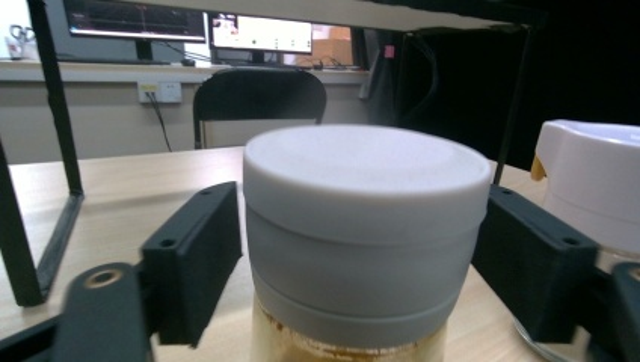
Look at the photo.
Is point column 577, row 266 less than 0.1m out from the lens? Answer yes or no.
yes
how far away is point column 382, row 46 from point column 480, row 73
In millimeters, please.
approximately 459mm
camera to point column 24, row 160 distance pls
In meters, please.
approximately 1.265m
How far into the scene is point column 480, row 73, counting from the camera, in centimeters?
approximately 144.3cm
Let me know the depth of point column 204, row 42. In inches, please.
approximately 70.1in
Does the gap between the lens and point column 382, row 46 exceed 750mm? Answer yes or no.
yes
